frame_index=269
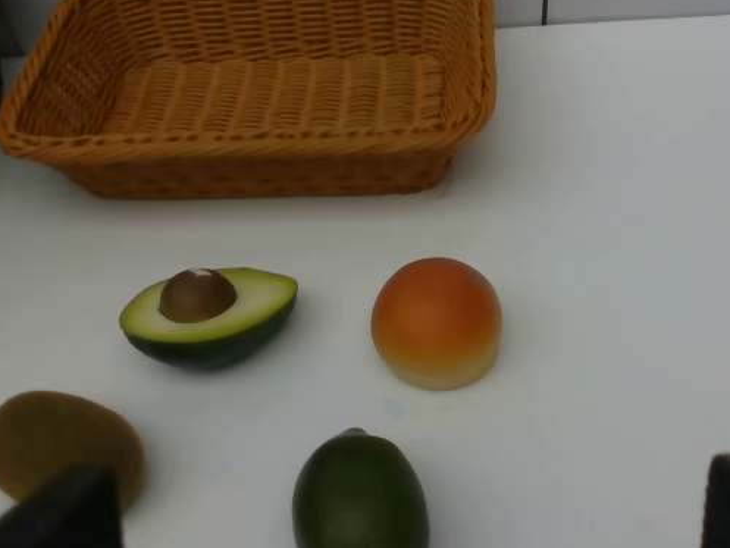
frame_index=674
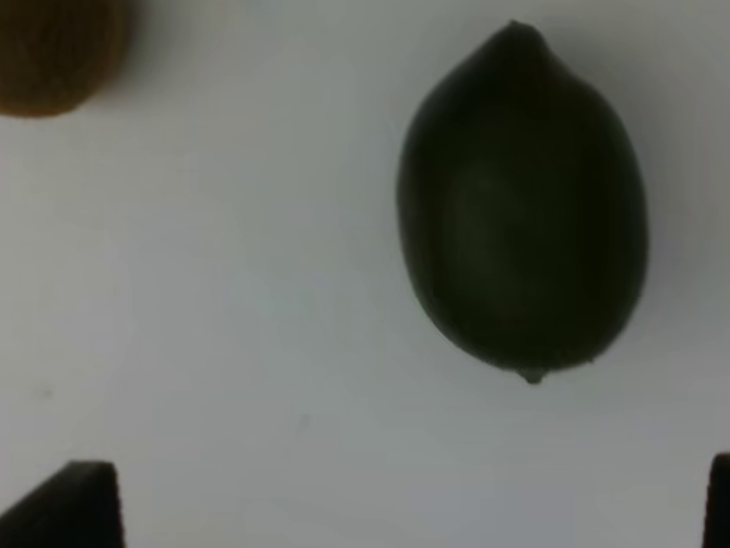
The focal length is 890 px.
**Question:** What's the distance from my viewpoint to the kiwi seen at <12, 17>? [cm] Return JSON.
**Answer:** {"value_cm": 22.0}

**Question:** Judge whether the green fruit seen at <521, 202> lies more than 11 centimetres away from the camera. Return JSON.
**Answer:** {"value": true}

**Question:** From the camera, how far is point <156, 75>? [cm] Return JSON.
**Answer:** {"value_cm": 26.1}

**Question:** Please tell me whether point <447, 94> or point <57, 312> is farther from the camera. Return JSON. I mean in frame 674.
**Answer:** {"value": "point <57, 312>"}

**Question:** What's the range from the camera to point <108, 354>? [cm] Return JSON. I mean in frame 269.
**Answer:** {"value_cm": 49.2}

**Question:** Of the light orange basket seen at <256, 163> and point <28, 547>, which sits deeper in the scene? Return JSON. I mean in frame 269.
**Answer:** {"value": "light orange basket seen at <256, 163>"}

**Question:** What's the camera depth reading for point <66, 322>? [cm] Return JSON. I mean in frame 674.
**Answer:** {"value_cm": 27.7}

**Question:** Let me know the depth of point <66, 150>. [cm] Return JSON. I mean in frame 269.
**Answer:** {"value_cm": 51.5}

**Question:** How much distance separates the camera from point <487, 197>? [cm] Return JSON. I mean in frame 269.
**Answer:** {"value_cm": 55.4}

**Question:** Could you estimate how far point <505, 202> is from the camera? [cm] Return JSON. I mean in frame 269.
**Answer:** {"value_cm": 55.0}

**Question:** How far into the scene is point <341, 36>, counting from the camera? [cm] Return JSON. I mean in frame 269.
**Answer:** {"value_cm": 66.3}

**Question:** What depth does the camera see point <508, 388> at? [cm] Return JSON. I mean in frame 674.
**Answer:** {"value_cm": 26.3}

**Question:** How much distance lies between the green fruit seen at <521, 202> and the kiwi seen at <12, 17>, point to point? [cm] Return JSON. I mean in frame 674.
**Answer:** {"value_cm": 13.0}

